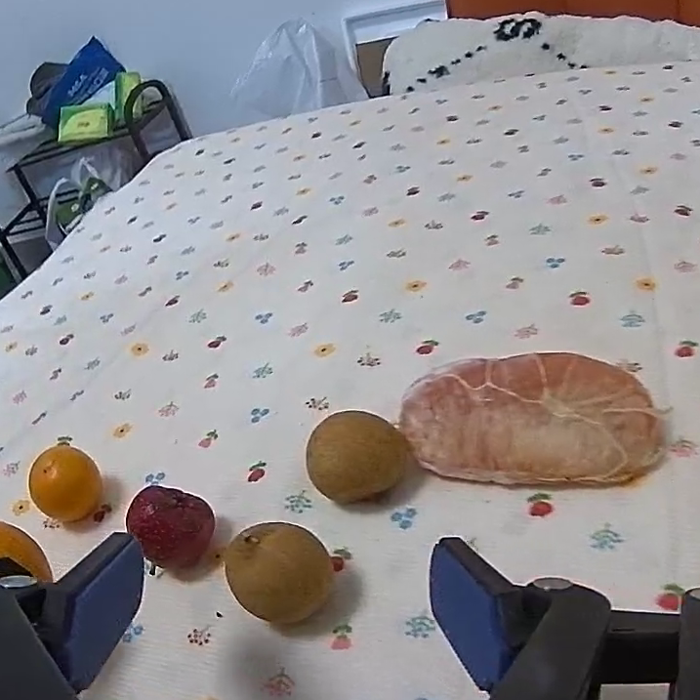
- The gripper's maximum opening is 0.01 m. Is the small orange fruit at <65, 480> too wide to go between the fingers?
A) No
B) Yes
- B
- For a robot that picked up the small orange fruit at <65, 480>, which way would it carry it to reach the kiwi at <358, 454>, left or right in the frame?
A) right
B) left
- A
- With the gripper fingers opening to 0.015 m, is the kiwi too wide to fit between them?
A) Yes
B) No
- A
